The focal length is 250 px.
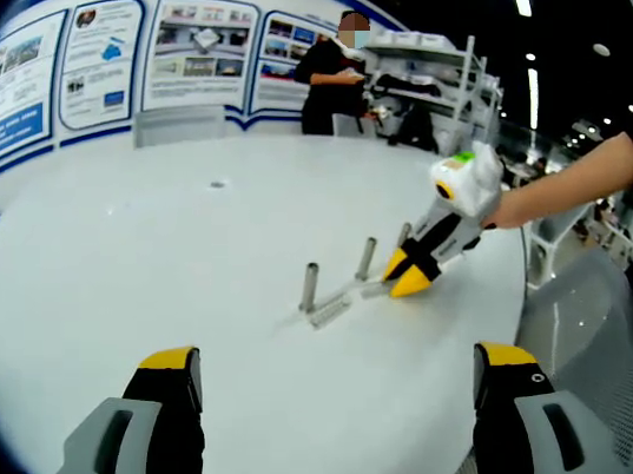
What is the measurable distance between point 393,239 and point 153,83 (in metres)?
2.133

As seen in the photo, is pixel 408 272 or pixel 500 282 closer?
pixel 408 272

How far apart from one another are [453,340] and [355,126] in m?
1.592

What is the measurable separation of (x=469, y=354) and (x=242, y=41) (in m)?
2.513

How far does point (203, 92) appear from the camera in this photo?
1738 mm

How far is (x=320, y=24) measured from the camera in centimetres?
197.7

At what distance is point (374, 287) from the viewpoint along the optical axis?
11.93 inches

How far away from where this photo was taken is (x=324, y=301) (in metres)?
0.273

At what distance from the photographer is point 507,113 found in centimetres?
316.3

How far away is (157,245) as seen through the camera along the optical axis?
1.002ft

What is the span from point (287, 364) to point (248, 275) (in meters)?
0.127

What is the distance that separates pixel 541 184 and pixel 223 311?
415 millimetres

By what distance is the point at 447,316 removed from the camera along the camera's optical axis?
0.881 feet

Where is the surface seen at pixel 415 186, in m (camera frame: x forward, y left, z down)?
(0.740, -0.313, -0.159)

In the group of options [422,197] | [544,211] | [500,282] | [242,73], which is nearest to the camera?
[544,211]

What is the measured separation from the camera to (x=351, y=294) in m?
0.289

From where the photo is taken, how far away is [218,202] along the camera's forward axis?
1.461 ft

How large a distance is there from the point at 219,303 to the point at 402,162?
1058 millimetres

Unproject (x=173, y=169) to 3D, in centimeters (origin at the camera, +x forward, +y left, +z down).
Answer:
(58.4, 39.1, -18.1)

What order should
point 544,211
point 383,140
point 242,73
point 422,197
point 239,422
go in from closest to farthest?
point 239,422 < point 544,211 < point 422,197 < point 383,140 < point 242,73

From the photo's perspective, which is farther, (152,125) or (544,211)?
(152,125)

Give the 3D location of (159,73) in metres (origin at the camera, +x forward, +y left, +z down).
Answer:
(1.384, 1.282, -1.282)

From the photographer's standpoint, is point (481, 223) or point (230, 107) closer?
point (481, 223)
